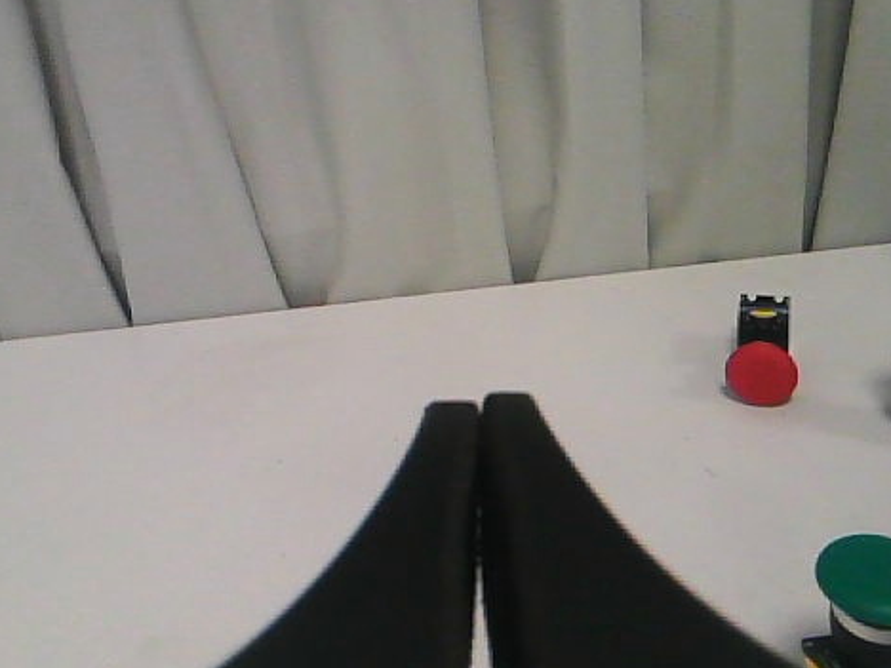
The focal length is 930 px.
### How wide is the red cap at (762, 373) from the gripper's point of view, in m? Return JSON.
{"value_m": 0.037}

